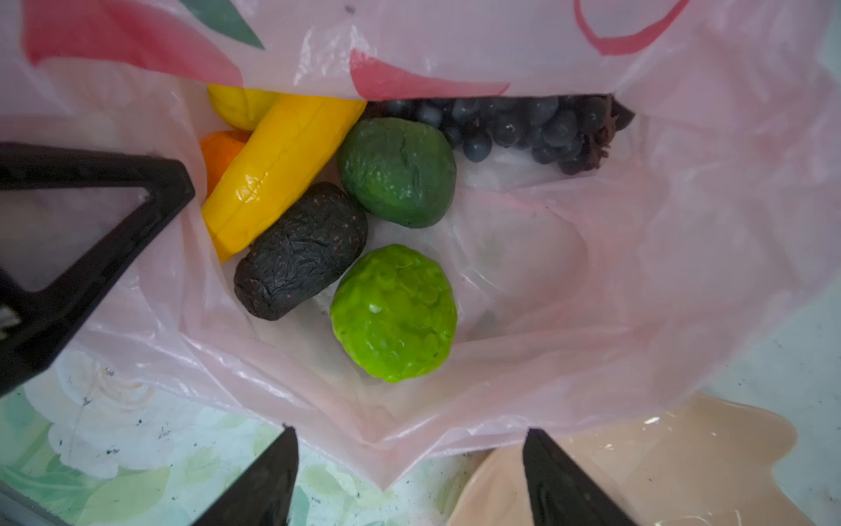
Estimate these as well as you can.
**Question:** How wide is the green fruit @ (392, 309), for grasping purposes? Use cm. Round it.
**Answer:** 7 centimetres

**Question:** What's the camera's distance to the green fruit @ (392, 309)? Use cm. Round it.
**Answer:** 14 centimetres

